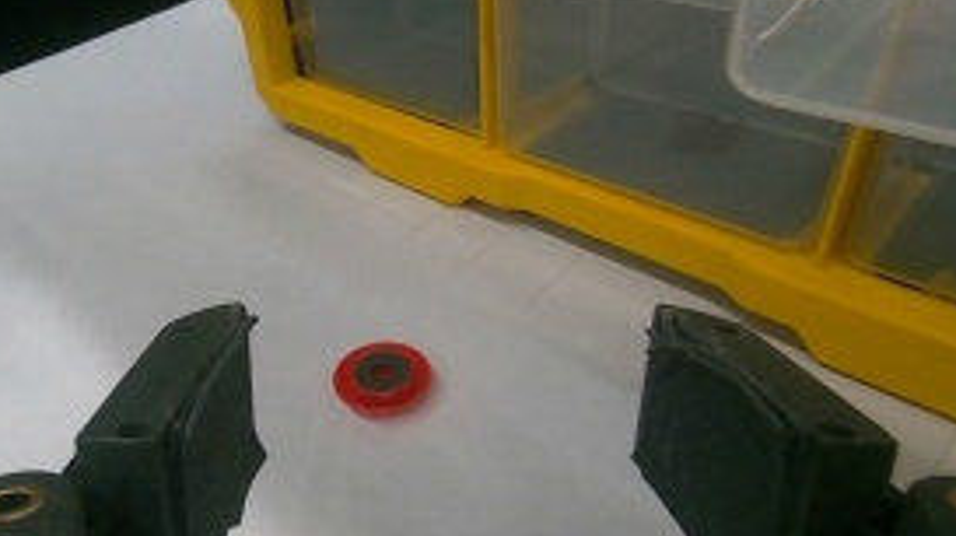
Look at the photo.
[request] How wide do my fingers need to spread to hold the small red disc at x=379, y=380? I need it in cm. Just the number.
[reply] 2.8
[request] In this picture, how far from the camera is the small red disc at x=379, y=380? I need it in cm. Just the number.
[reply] 22.6
